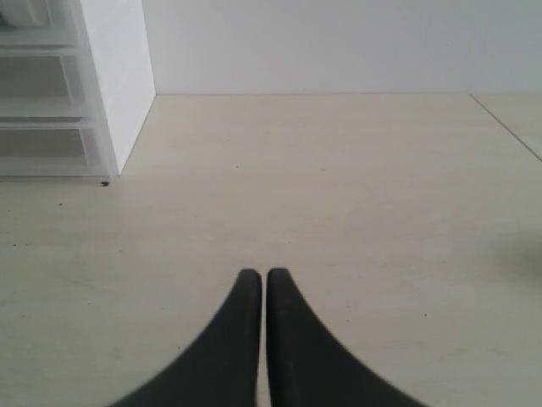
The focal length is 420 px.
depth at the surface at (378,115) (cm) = 62.7
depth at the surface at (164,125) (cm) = 58.6
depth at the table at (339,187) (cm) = 47.1
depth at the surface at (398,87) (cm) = 67.9
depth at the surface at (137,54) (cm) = 55.7
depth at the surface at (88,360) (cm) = 29.4
